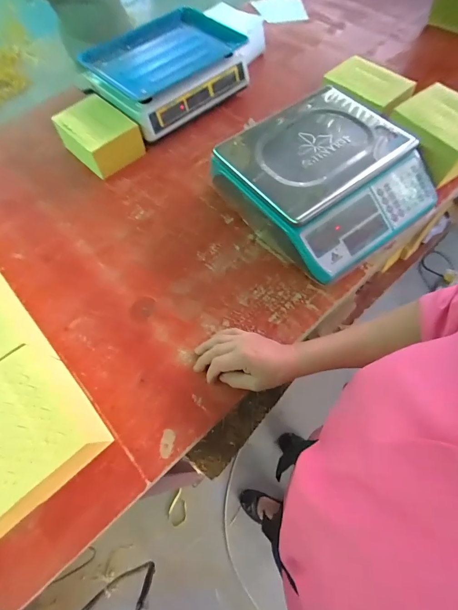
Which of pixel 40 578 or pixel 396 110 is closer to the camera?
pixel 40 578

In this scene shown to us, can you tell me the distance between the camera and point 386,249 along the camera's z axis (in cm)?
59.6

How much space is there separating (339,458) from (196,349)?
286 millimetres

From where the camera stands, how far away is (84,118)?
2.243 feet

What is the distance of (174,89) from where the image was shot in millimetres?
704

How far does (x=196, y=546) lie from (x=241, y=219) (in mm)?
1104

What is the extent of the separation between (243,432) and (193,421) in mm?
536

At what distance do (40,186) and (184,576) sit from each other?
1.222 m

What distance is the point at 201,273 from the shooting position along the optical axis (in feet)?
1.957

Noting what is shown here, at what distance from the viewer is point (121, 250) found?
0.623 m

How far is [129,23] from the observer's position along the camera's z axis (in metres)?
1.941

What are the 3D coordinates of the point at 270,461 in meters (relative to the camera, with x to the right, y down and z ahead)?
(0.160, 0.606, 1.262)

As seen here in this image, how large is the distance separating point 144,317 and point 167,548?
955 millimetres

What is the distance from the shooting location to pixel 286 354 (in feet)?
1.546

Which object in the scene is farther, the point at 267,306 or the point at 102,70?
the point at 102,70

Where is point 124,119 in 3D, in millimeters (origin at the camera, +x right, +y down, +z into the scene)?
(-219, -390, 686)

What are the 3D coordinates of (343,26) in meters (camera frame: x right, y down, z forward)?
(0.366, -0.891, 1.043)

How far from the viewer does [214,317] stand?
0.557 m

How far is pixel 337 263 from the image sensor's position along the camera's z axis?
54.3 centimetres

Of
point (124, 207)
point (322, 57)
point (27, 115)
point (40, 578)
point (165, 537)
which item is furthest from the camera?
point (165, 537)

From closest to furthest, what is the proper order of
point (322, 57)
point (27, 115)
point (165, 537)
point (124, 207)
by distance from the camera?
point (124, 207), point (27, 115), point (322, 57), point (165, 537)

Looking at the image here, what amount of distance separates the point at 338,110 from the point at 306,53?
0.492m
